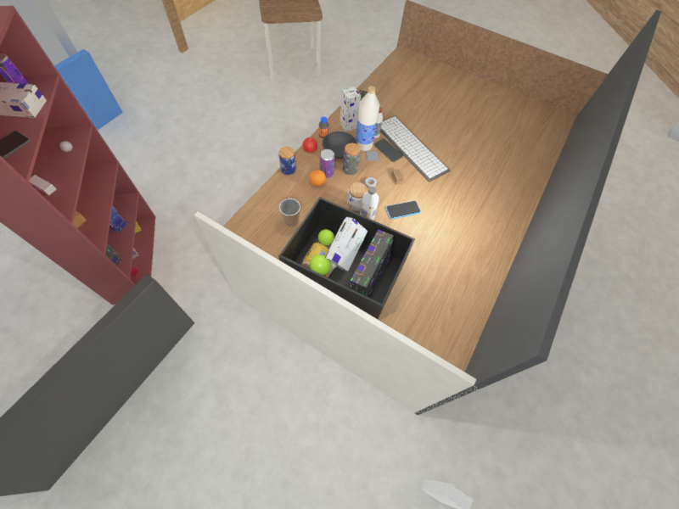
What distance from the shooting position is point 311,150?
5.594ft

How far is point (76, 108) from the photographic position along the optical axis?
5.022 feet

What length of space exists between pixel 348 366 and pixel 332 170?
3.093 feet

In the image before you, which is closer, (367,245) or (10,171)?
(10,171)

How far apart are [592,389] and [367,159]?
64.59 inches

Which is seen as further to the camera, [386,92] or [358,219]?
[386,92]

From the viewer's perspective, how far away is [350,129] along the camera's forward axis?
1.825m

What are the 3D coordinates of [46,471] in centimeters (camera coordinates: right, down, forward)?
(-118.2, 87.4, 146.1)

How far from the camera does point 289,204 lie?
1504 millimetres

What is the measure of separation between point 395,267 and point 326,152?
588 mm

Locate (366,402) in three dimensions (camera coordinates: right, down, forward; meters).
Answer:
(0.131, 0.727, 1.781)

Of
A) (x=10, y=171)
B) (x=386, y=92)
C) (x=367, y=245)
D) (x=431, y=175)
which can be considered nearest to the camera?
(x=10, y=171)

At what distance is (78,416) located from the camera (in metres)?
1.465

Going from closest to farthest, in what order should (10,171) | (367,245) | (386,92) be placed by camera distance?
(10,171)
(367,245)
(386,92)

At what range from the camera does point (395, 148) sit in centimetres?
177.6

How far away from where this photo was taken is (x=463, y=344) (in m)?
1.318

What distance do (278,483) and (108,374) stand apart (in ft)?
2.835

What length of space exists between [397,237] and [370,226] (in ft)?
0.367

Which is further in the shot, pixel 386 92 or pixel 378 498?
pixel 386 92

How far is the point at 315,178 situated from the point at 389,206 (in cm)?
34.7

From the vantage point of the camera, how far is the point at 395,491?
1.606 metres

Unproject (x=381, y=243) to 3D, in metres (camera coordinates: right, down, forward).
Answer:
(0.151, -0.041, 1.301)

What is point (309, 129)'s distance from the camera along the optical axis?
2687mm
